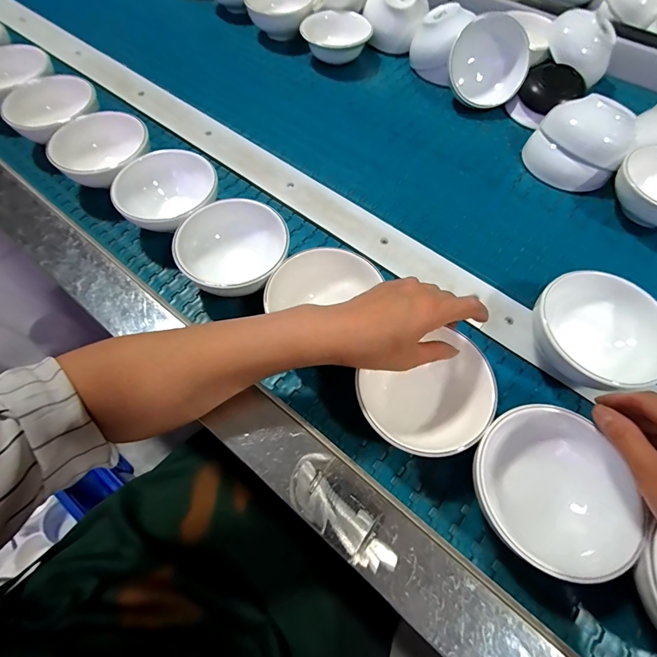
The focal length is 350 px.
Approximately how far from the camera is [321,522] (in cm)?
25.6

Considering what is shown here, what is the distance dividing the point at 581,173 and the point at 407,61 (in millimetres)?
346

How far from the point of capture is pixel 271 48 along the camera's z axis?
0.631 m

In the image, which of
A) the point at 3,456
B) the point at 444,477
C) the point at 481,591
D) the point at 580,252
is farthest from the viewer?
the point at 580,252

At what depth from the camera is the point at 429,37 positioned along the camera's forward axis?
540mm

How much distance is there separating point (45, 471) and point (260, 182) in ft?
1.272

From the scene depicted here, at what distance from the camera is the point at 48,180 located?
479 millimetres

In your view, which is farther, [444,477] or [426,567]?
[444,477]

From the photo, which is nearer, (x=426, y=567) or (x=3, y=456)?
(x=3, y=456)

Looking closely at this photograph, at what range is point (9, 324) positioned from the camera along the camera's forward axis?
2.952ft

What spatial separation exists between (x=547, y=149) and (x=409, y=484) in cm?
46.5

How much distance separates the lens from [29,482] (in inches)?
8.37

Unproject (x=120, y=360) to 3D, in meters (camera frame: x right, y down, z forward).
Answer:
(-0.150, 0.023, 0.255)

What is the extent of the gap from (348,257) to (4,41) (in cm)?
68.2

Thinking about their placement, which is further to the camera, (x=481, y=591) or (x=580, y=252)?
(x=580, y=252)

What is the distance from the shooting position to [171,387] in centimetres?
24.7

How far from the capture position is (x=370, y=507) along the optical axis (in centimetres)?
26.0

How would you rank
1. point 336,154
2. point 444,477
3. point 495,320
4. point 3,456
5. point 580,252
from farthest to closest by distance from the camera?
1. point 336,154
2. point 580,252
3. point 495,320
4. point 444,477
5. point 3,456

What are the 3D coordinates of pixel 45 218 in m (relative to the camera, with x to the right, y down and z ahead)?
(-0.309, -0.120, 0.387)

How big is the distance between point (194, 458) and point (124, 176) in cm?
35.9

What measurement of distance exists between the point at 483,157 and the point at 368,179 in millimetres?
169

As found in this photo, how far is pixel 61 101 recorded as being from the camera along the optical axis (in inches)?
19.93

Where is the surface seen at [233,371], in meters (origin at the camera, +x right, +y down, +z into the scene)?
(-0.067, 0.031, 0.251)
